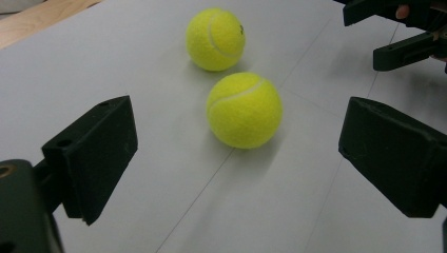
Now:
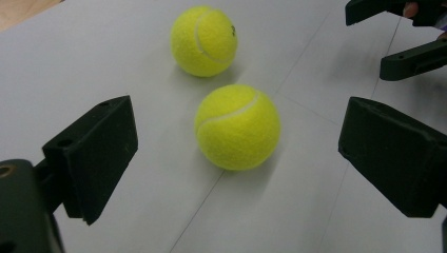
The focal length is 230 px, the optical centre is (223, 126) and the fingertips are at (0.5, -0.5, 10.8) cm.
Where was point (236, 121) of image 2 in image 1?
[243, 100]
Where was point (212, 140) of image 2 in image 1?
[221, 117]
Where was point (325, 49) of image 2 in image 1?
[326, 50]
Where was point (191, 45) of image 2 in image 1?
[204, 41]
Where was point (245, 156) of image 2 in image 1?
[250, 132]
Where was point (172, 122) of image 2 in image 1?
[185, 110]
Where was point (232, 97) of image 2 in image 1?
[240, 81]
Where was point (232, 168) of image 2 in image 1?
[239, 144]
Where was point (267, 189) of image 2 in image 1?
[270, 168]
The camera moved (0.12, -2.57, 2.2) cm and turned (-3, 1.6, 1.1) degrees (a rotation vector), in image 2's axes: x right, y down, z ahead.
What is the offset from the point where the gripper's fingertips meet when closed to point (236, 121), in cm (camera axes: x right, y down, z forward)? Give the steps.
Same point in image 1: (243, 100)
Lens distortion: small
Corrected for the turn = (243, 100) rotated by (3, -1.6, -1.1) degrees = (236, 87)
Parallax in y = 87 - 121 = -34 px
Pixels from centre = 87 - 126 = -39 px
Depth = (focal length * move down - pixels from centre * move ahead) / parallax = (230 * (-2.57) - (-39) * 2.2) / (-34) = (-591.1 - (-85.8)) / (-34) = -505.3 / (-34) = 14.9 cm
Right of the camera = (x - centre x) * depth / focal length = (236 - 223) * 14.9 / 230 = 0.8 cm
Down from the camera = (y - centre y) * depth / focal length = (121 - 126) * 14.9 / 230 = -0.3 cm
Offset = (right, down, depth) - fingertips = (0.8, -0.3, 14.9) - (0.5, -0.5, 10.8) = (0.3, 0.2, 4.1) cm
If I closed now, would that point be between the fingertips? no
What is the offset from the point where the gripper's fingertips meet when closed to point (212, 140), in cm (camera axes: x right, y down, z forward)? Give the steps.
Same point in image 1: (221, 117)
Lens distortion: small
Corrected for the turn = (221, 117) rotated by (3, -1.6, -1.1) degrees = (214, 105)
Parallax in y = 105 - 140 = -35 px
Pixels from centre = 105 - 126 = -21 px
Depth = (focal length * move down - pixels from centre * move ahead) / parallax = (230 * (-2.57) - (-21) * 2.2) / (-35) = (-591.1 - (-46.2)) / (-35) = -544.9 / (-35) = 15.6 cm
Right of the camera = (x - centre x) * depth / focal length = (212 - 223) * 15.6 / 230 = -0.7 cm
Down from the camera = (y - centre y) * depth / focal length = (140 - 126) * 15.6 / 230 = 0.9 cm
Offset = (right, down, depth) - fingertips = (-0.7, 0.9, 15.6) - (0.5, -0.5, 10.8) = (-1.2, 1.4, 4.8) cm
If I closed now, would that point be between the fingertips? no
